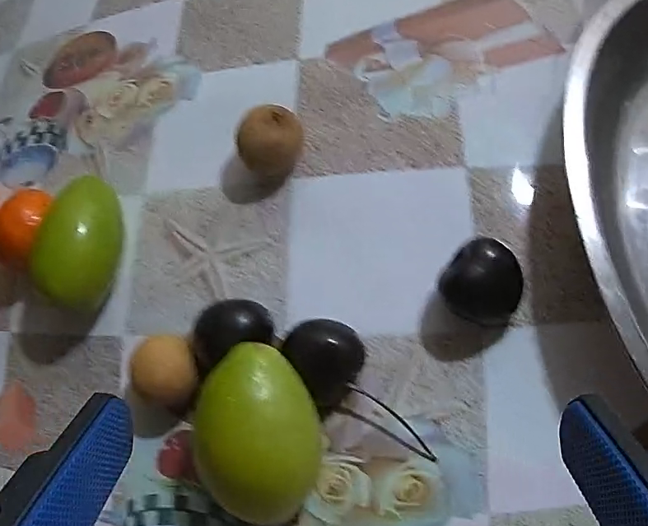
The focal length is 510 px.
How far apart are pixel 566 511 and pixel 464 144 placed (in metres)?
0.136

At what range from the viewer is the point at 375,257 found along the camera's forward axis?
175mm

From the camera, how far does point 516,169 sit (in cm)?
17.5

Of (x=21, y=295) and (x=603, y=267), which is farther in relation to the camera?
(x=21, y=295)

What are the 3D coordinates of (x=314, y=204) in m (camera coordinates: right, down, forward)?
(-0.004, -0.022, 0.186)

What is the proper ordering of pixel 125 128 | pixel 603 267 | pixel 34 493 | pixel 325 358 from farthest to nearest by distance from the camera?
pixel 125 128
pixel 325 358
pixel 603 267
pixel 34 493

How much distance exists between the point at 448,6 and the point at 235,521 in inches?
9.02

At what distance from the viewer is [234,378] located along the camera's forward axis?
0.132m

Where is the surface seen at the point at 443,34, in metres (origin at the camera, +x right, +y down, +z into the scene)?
(0.052, -0.101, 0.201)

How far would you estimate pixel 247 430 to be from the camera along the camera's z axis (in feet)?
0.411

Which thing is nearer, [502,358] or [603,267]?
[603,267]

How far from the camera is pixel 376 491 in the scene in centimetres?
14.9

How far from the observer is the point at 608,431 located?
0.086m

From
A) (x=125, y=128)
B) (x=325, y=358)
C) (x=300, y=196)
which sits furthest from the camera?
(x=125, y=128)

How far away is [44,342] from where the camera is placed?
0.623 feet

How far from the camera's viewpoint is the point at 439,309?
0.165 meters

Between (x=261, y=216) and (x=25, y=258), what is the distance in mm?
99

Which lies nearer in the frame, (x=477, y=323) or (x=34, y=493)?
(x=34, y=493)

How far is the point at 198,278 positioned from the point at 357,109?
0.091 metres

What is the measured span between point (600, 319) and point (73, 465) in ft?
0.521

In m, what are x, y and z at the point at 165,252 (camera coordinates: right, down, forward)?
(-0.063, -0.004, 0.192)

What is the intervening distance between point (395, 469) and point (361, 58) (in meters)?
0.163

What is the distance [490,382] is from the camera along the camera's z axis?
15.4 cm
